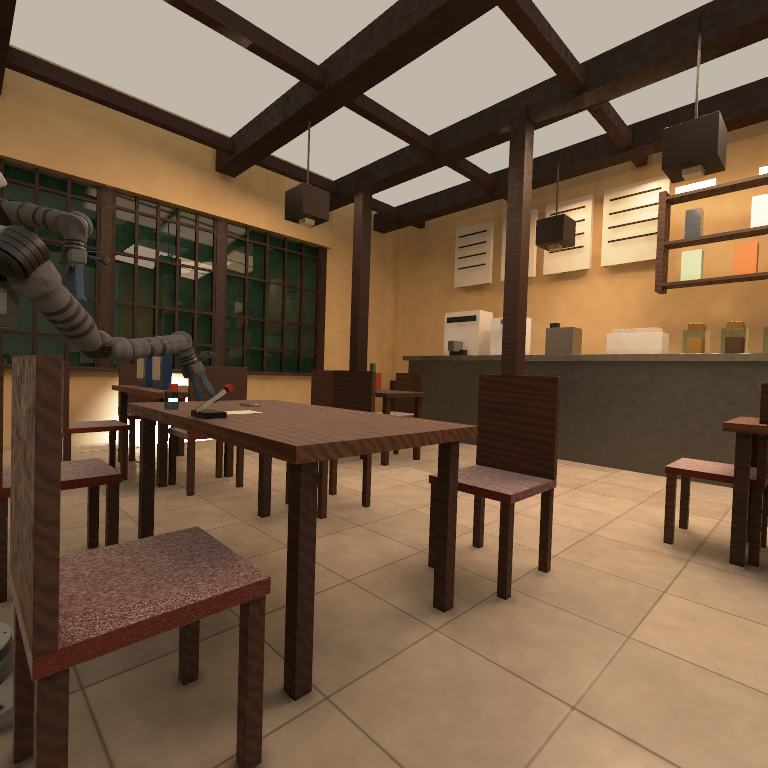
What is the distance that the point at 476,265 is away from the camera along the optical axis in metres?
7.16

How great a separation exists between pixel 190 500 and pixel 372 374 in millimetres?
1559

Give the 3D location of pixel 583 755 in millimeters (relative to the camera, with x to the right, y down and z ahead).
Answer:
(498, 928, 1085)

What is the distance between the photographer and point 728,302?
4946 millimetres

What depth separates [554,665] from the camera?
1422 mm

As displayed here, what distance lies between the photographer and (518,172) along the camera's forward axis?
4.54m

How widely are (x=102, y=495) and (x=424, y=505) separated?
7.563 ft

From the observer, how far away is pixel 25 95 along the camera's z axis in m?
4.57

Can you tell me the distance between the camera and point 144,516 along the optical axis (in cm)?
226.1

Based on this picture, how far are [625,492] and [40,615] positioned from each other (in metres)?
3.96

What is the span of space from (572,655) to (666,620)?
528 millimetres

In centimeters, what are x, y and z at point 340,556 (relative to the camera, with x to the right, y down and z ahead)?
(-22.1, 87.7, 220.8)

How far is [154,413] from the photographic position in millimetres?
1962

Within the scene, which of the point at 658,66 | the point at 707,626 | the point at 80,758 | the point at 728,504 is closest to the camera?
the point at 80,758

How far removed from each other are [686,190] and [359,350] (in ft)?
13.76

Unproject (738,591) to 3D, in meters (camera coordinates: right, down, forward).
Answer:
(1.609, 0.942, 1.970)

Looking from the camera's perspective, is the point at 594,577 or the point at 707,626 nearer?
the point at 707,626

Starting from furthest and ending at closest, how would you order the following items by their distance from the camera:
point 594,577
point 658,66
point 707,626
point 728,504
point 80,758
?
point 658,66
point 728,504
point 594,577
point 707,626
point 80,758

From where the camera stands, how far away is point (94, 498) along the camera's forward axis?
221.2 cm

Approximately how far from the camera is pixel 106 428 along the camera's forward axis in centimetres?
341.4

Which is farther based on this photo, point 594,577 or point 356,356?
point 356,356

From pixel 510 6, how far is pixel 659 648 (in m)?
4.12

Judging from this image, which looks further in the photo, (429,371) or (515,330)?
(429,371)
